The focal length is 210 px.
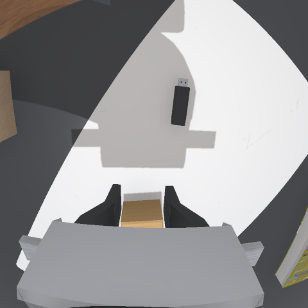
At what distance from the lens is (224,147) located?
0.637 feet

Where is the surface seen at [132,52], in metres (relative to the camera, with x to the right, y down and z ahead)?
(-0.018, -0.086, 0.161)

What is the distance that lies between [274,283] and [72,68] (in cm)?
46.4

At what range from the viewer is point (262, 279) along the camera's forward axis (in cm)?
28.4

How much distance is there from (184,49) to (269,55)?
88mm

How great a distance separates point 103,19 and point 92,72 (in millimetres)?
50

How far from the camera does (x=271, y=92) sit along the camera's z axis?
0.585 ft

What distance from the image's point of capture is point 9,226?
0.702 feet

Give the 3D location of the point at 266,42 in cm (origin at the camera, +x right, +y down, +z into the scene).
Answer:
(11.2, -10.8, 16.1)

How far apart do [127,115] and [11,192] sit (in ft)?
0.534

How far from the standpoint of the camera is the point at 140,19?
151 millimetres

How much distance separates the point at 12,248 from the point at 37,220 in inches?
3.51

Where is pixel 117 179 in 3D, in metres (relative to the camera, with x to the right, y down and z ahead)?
(-0.035, 0.025, 0.198)

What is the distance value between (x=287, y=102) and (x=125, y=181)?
19.0 centimetres

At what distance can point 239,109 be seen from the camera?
0.599ft

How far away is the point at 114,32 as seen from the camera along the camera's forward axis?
0.153m

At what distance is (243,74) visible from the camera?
0.562 ft

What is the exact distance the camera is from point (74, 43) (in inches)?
6.04
